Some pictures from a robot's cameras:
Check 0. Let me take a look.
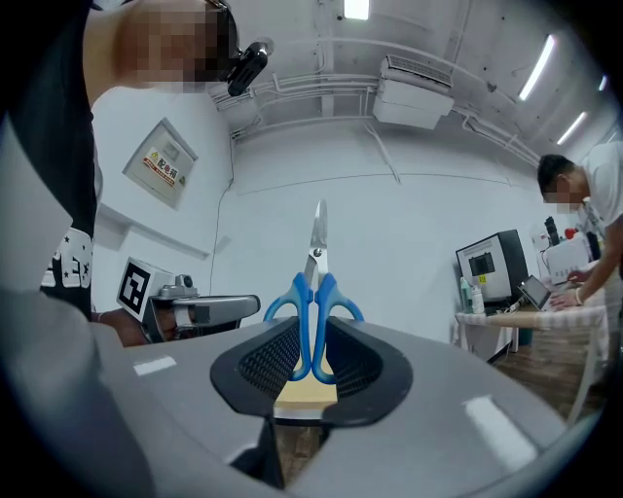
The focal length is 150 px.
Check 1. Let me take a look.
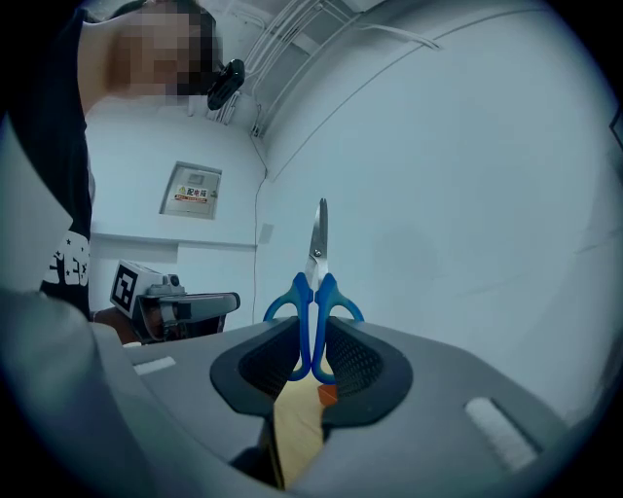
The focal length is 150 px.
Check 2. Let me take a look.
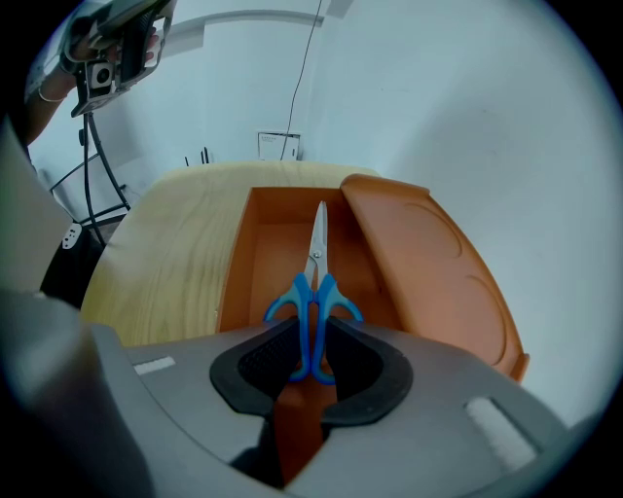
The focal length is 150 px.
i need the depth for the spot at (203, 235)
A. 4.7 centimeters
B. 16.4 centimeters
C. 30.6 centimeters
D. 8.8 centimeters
B
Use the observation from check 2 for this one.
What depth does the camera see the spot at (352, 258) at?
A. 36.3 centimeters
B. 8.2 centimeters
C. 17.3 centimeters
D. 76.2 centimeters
C
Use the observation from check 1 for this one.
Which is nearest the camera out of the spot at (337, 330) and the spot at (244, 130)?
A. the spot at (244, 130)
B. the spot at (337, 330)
B
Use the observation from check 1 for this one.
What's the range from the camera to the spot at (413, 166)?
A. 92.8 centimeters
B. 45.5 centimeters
B
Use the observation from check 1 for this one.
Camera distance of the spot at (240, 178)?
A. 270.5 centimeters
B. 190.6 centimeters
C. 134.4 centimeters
C
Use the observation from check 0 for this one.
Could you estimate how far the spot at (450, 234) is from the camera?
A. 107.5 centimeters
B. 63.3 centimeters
A
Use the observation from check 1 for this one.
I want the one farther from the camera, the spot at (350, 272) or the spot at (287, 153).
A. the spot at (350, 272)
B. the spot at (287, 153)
B
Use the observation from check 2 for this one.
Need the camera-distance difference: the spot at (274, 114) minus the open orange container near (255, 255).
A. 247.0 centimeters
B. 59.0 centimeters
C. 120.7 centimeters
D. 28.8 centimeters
B
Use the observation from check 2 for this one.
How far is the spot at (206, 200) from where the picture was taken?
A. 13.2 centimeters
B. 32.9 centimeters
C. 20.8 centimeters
C
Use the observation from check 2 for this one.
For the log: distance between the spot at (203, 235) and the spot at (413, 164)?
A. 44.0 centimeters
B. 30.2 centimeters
A
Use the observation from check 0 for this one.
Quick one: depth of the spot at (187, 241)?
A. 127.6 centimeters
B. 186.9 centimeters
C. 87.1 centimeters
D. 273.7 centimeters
C
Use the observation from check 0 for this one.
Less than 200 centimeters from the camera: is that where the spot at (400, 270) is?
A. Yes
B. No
A
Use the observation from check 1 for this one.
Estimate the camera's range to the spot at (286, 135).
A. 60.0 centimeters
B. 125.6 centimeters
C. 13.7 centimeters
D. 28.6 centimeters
B
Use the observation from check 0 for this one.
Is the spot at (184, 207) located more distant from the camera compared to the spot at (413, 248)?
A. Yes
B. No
B
